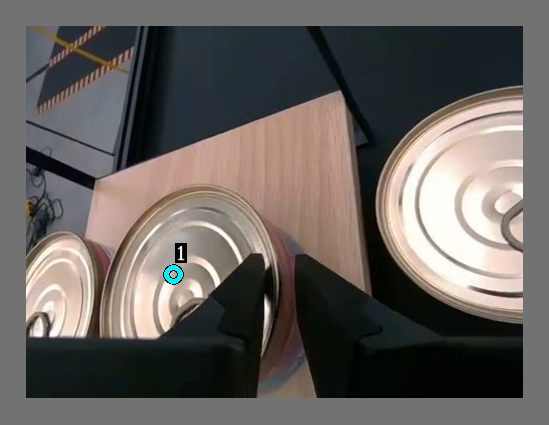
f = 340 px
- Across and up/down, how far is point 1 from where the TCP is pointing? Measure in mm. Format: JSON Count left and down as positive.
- {"left_mm": 40, "down_mm": 14}
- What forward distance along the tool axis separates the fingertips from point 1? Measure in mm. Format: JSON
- {"estimate_mm": 23}
